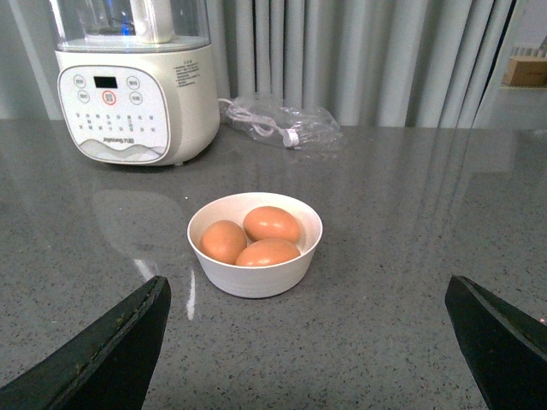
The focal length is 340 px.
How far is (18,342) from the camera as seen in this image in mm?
249

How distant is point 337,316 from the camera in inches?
10.75

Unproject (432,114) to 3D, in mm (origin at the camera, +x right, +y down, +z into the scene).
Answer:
(332, -200, 709)

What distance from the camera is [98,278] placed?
12.18 inches

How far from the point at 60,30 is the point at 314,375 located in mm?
504

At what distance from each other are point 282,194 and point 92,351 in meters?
0.39

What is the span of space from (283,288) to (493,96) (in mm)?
650

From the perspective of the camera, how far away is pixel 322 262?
33.1cm

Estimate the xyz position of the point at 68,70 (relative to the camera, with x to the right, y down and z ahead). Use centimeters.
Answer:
(-26.3, -17.8, 43.2)

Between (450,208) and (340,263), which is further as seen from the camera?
(450,208)

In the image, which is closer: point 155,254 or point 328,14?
point 155,254

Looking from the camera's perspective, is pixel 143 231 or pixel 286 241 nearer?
pixel 286 241

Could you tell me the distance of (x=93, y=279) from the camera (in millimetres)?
307

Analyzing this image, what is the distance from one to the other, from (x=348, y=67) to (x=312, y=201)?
371 millimetres

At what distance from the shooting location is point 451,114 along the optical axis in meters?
0.70

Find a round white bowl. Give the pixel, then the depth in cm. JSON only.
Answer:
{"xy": [254, 275], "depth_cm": 26.2}

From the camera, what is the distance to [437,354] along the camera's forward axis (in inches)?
9.60

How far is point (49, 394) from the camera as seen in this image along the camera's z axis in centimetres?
5.8
